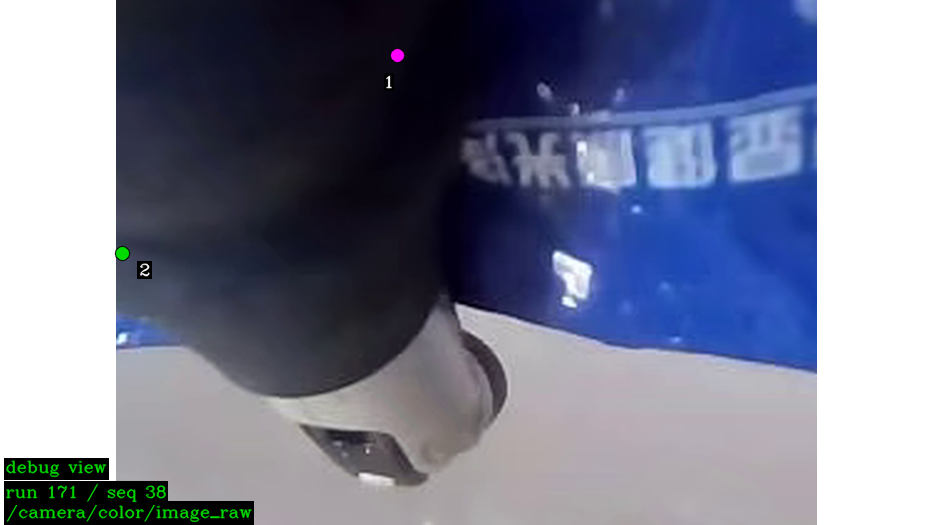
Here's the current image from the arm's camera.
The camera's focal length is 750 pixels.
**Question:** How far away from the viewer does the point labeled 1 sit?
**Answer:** 7.0 cm

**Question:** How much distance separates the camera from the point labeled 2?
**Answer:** 7.1 cm

